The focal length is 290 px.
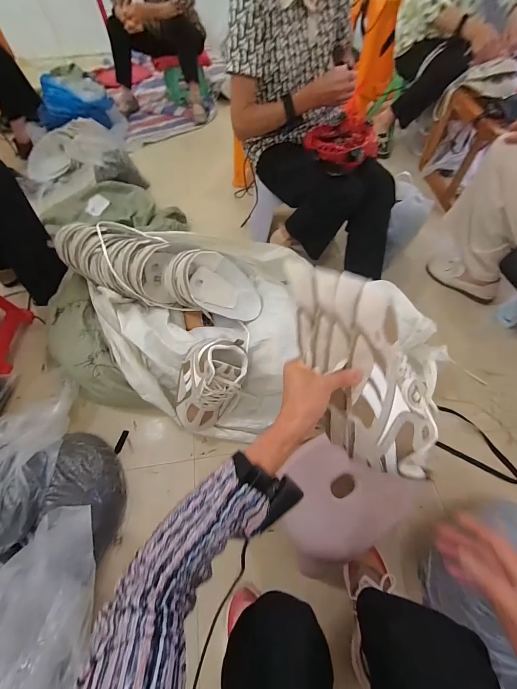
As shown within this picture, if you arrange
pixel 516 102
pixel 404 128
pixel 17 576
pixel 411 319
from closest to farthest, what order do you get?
pixel 17 576, pixel 411 319, pixel 516 102, pixel 404 128

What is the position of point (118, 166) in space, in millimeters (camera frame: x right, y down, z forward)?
(-635, -809, 1333)

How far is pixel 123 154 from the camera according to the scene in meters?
1.347

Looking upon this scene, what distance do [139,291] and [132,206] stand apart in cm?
75.9

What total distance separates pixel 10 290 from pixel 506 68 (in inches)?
81.39

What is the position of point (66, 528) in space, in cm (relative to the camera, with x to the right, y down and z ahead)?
(-37.4, 35.9, 57.0)

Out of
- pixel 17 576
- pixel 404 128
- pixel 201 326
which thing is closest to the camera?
pixel 17 576

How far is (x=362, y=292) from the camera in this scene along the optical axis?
382 mm

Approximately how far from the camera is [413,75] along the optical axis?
1.387m

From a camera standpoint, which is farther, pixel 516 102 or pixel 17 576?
pixel 516 102

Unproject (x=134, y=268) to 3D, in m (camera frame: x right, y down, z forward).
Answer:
(-0.317, -0.196, 0.749)

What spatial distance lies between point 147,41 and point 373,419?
8.287ft

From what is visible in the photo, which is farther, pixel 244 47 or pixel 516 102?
pixel 516 102

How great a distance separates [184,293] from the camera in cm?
75.3

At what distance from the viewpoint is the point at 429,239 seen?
41.90 inches

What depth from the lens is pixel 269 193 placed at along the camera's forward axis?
1071mm

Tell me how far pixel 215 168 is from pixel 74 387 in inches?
71.34

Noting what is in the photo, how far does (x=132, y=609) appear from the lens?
0.782 ft

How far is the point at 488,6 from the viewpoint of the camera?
130.4 centimetres

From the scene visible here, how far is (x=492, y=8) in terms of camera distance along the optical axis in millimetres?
1290

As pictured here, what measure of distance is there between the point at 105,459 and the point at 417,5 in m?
2.010

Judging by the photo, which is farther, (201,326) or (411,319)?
(201,326)

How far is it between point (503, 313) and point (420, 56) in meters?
1.254
